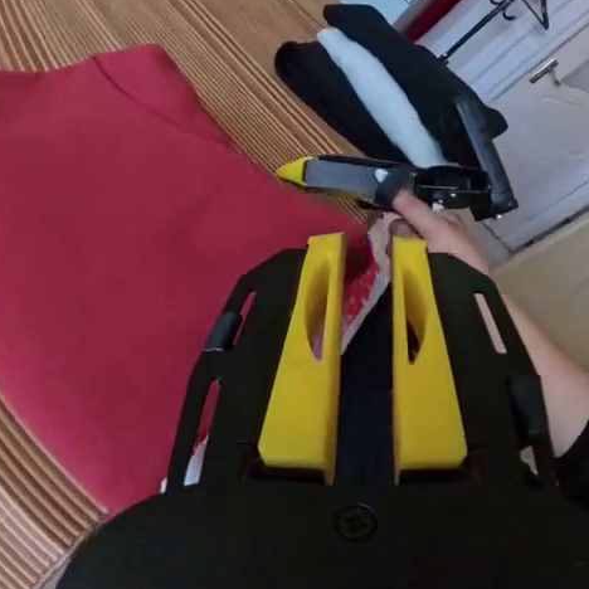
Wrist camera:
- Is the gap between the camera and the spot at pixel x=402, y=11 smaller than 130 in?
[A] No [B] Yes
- B
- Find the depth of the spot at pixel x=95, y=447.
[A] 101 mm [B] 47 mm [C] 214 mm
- C
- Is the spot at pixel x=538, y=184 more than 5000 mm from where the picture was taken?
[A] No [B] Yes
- A
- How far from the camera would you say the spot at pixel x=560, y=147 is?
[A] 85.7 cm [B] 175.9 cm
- B
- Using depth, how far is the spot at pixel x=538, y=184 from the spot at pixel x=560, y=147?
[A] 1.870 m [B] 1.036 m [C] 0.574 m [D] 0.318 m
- D
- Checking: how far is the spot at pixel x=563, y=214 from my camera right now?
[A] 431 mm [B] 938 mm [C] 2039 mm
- C
